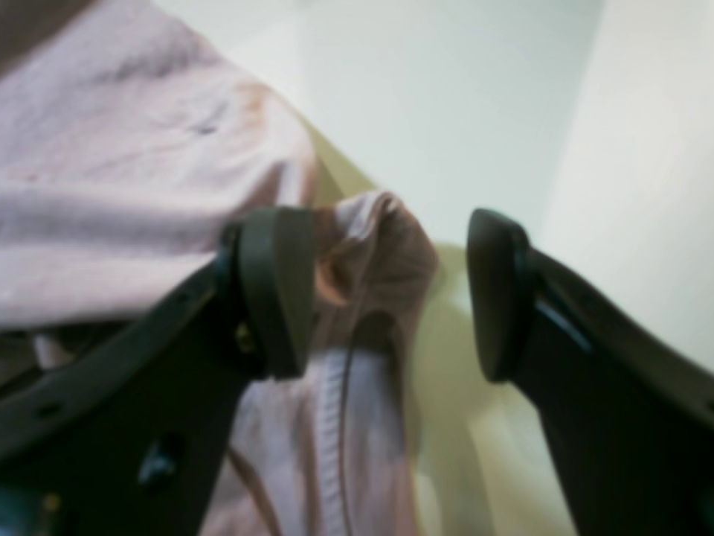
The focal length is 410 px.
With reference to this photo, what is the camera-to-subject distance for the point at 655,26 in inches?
6.39

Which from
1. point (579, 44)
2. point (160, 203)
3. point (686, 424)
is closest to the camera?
point (686, 424)

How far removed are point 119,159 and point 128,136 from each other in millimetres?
11

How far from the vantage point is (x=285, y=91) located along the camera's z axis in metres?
0.169

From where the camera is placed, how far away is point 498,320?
90mm

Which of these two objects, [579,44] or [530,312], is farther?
[579,44]

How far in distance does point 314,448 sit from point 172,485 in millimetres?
67

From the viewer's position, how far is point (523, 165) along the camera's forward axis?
0.153 meters

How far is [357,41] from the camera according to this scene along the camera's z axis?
6.76 inches

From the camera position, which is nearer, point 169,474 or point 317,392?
point 169,474

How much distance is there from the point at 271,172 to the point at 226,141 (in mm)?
39

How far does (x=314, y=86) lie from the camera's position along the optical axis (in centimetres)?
16.8

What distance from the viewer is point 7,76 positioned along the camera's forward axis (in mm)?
175

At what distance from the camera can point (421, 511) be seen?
129 mm

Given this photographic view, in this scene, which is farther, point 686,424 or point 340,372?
point 340,372

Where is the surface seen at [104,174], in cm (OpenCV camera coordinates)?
(-9.1, -3.4, 15.5)

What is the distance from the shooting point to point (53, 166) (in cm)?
16.1

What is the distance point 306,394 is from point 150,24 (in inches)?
6.41

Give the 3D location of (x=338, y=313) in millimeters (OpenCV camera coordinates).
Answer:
(-6, 15, 136)

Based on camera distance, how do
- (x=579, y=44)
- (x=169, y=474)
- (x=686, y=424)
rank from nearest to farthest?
(x=686, y=424) → (x=169, y=474) → (x=579, y=44)

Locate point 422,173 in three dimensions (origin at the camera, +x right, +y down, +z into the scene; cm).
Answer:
(2.6, -3.6, 15.5)

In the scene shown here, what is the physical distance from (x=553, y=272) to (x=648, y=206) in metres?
0.098

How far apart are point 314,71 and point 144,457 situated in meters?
0.152
